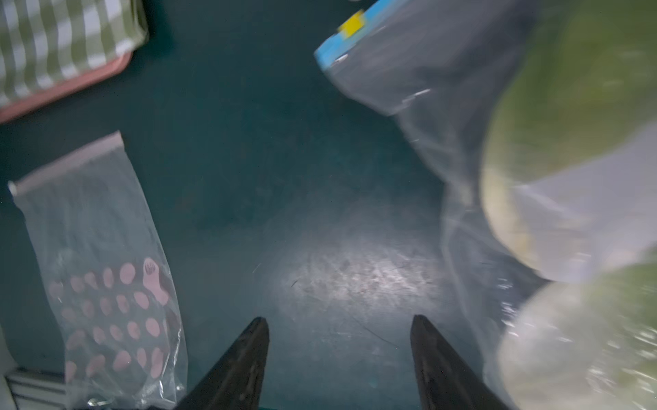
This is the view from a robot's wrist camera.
Q: how much to move the arm left or right and up or down so it lines up with the green checked cloth at (x=101, y=23)
Use inches. Return JSON. Count left and down as positive.
A: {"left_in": 10.2, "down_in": -5.4}
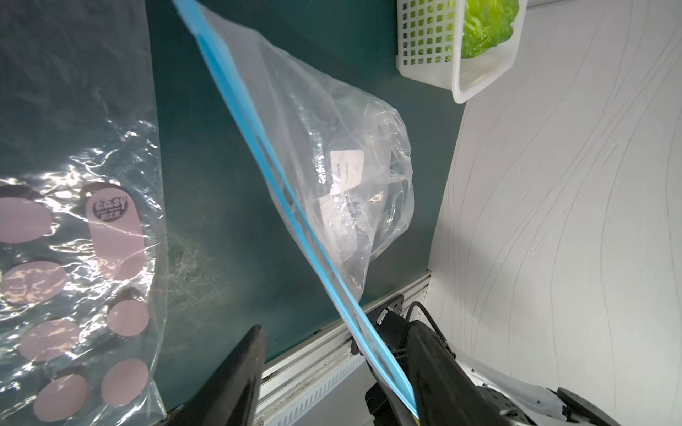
Q: how much to move the arm left or right and up or down so it lines up with the white basket at (x=429, y=61)
Use inches. Return JSON. Use signs: + is left and down.
A: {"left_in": -4.8, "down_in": -4.2}
